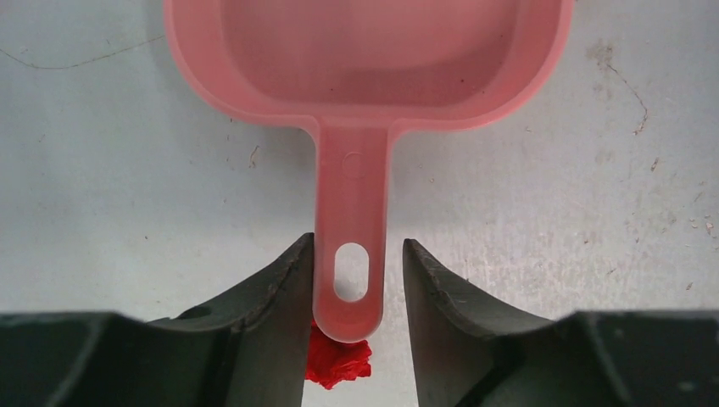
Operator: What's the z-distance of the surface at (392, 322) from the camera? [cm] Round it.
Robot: 19cm.
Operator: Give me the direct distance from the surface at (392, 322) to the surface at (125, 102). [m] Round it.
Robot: 0.17m.
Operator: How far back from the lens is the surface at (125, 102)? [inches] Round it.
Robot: 7in.
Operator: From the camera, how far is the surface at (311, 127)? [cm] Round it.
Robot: 13cm.
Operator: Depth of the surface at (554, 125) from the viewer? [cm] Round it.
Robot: 15cm.
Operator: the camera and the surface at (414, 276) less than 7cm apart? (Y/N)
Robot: N.
